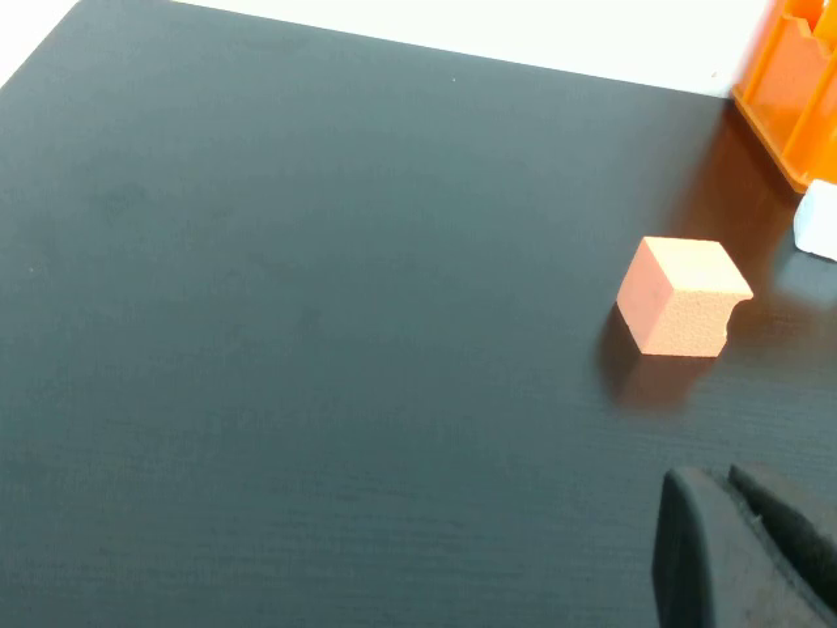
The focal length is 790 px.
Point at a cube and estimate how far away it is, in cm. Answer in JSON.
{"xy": [815, 223], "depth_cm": 42.5}
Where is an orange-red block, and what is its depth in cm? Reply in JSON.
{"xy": [682, 291], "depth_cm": 31.9}
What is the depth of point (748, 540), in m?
0.088
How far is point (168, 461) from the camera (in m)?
0.258
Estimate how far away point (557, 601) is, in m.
0.244
